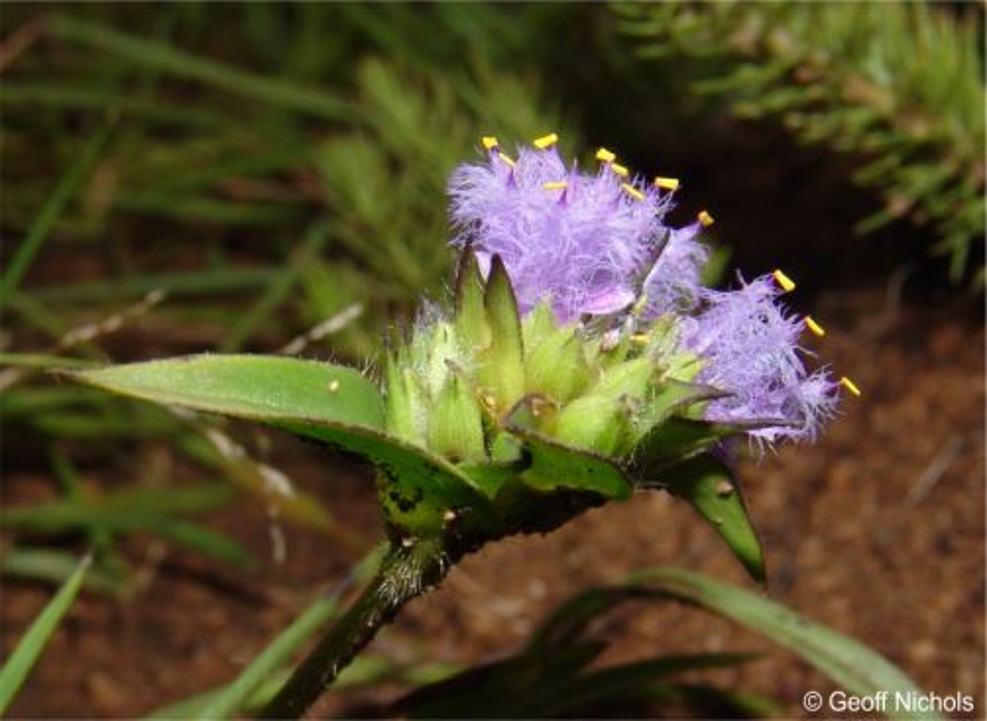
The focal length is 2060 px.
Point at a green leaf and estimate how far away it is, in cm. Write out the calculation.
Location: (307, 415)
Opposite edges: (79, 372), (488, 505)
Apparent size = √((488 - 79)² + (505 - 372)²) = 430 px
Physical size ≈ 2.6 cm
Distance from the camera = focal length · physical size / apparent size = 2060 · 2.6 / 430 = 12.5 cm
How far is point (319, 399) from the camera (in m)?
0.12
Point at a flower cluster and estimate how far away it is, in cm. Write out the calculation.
Location: (641, 276)
Opposite edges: (464, 166), (834, 409)
Apparent size = √((834 - 464)² + (409 - 166)²) = 443 px
Physical size ≈ 2.9 cm
Distance from the camera = focal length · physical size / apparent size = 2060 · 2.9 / 443 = 13.5 cm
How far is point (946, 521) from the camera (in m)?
0.20
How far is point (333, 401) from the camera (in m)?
0.12
